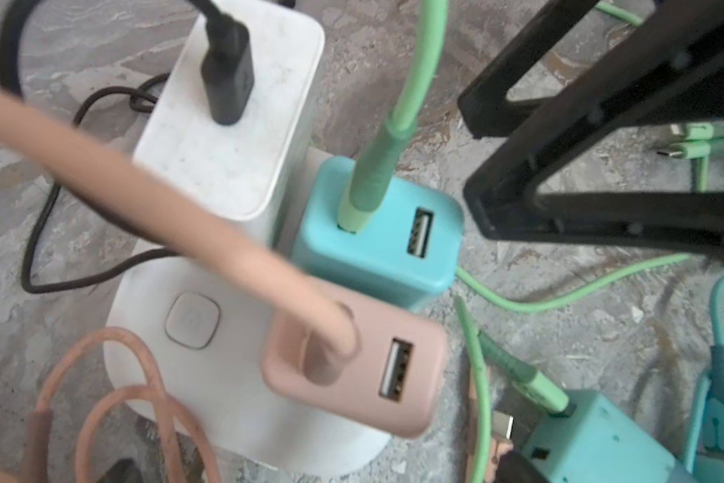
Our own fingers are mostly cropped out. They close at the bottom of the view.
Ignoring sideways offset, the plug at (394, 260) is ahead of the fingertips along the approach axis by 3.5 centimetres.
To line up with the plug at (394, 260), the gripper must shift right.
